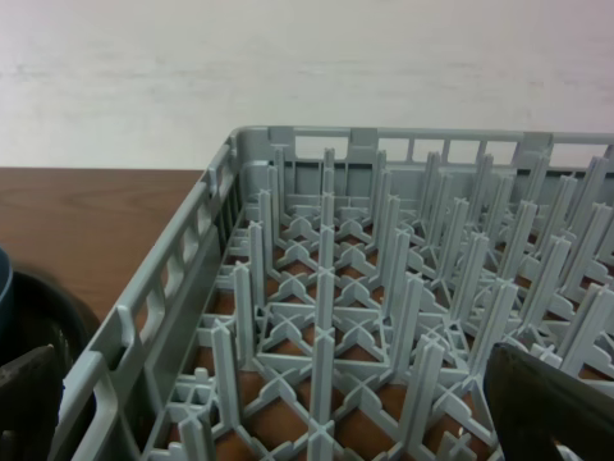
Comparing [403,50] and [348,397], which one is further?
[403,50]

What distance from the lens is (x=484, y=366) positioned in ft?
0.30

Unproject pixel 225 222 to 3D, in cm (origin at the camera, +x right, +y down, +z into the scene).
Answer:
(-7.7, -0.8, 38.9)

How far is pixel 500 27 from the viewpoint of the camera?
51.5 cm

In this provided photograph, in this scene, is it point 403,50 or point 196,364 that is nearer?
point 196,364

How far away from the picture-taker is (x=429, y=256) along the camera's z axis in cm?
43.3

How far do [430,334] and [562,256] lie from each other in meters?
0.11

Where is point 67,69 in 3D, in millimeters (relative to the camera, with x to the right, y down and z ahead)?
(-329, -221, 541)

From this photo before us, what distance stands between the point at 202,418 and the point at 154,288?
3.39 inches

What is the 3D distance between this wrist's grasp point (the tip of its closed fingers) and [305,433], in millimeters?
191

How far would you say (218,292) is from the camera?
1.186 ft

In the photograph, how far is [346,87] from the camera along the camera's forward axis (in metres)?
0.55

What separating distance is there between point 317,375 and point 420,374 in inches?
2.14

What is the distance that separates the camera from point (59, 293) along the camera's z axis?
0.32 metres

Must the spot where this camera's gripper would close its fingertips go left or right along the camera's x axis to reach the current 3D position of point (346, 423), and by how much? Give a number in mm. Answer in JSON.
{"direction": "right", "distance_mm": 32}

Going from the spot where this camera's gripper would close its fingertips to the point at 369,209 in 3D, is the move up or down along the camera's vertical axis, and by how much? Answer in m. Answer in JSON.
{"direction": "up", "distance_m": 0.059}

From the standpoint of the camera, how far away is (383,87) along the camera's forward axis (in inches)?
21.59

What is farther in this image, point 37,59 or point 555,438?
point 37,59

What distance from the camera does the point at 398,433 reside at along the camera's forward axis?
0.841 ft

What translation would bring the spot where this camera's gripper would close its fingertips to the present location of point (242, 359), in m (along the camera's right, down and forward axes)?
(-0.039, 0.059, 0.205)

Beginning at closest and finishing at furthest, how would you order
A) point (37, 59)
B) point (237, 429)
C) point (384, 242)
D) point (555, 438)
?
point (555, 438) < point (237, 429) < point (384, 242) < point (37, 59)

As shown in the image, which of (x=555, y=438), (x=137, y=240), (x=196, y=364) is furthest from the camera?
(x=137, y=240)

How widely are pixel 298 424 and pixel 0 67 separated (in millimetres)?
613

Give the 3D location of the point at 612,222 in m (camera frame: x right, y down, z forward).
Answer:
(0.294, -0.008, 0.424)

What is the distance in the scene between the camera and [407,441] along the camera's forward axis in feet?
0.81

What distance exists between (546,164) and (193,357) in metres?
0.40

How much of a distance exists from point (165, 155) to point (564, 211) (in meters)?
0.50
